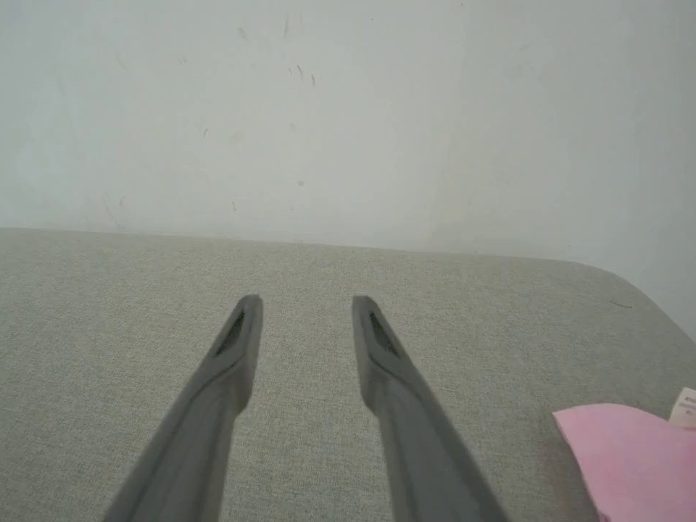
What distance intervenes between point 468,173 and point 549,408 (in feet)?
1.210

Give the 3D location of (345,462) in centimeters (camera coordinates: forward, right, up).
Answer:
(22.2, -0.2, -12.5)

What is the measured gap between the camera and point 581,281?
44.5 cm

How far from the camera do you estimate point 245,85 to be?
0.508m

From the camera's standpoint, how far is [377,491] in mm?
211

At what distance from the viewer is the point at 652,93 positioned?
1.561ft

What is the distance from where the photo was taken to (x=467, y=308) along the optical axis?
0.368 m

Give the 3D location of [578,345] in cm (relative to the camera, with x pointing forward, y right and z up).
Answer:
(33.4, 20.1, -7.4)

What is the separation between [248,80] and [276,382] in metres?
0.436

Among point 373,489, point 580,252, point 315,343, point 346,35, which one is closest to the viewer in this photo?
point 373,489

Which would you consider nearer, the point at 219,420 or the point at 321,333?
the point at 219,420

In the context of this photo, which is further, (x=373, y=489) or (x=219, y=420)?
(x=373, y=489)

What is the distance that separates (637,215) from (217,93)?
65.1 cm

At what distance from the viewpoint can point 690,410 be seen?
0.247 m

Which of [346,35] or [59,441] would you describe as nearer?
[59,441]

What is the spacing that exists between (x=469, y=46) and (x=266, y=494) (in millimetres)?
521

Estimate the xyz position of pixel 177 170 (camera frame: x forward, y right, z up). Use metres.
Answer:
(0.591, -0.296, 0.157)

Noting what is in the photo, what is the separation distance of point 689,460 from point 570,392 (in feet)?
0.268

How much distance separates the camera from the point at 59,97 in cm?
53.8

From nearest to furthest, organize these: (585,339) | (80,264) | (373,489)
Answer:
1. (373,489)
2. (585,339)
3. (80,264)

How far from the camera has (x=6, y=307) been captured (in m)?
0.320

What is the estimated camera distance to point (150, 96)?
526mm

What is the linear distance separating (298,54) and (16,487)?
52.9 centimetres
